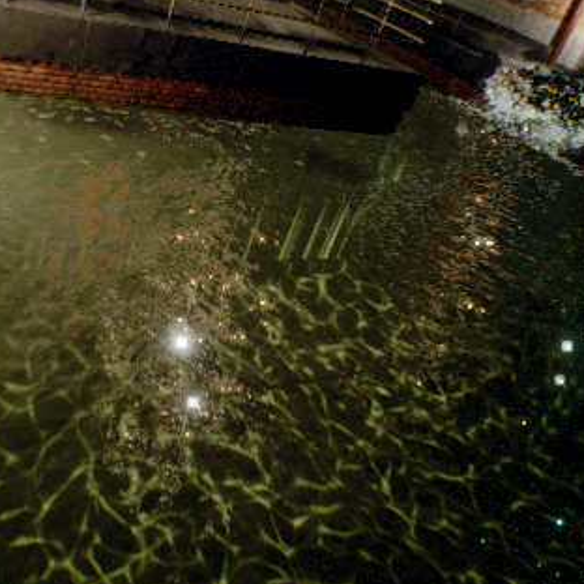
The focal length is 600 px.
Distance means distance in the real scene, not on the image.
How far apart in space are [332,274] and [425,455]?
13.0 ft

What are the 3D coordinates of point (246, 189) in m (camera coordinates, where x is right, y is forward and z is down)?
(-0.87, 10.77, -1.90)

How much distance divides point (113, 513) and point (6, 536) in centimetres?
138

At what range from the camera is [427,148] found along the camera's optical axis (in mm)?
17195

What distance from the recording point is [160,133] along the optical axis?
907 centimetres

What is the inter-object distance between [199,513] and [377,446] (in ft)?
11.6

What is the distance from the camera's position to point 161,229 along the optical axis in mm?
10373

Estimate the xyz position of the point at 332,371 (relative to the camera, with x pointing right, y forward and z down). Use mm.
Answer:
(668, 11650, 1368)

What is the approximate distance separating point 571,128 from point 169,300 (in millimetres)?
9954

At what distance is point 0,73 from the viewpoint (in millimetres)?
7214

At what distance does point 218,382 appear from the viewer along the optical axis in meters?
10.3

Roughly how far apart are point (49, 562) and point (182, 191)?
5657mm

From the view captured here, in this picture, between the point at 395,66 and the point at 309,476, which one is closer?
the point at 309,476

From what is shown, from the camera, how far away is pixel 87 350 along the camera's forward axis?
9.54 meters

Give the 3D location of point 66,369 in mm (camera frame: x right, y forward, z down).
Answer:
(-3509, 9198, 1155)

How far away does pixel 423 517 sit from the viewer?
10162 mm

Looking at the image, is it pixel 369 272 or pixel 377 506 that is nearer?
pixel 377 506

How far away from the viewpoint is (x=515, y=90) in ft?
48.5

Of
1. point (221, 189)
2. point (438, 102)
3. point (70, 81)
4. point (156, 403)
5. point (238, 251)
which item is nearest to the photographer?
point (70, 81)

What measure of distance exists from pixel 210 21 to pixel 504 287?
10.0 meters

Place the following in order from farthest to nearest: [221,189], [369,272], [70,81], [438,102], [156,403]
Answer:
[438,102]
[369,272]
[221,189]
[156,403]
[70,81]

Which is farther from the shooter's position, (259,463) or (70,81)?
(259,463)

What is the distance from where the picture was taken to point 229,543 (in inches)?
337
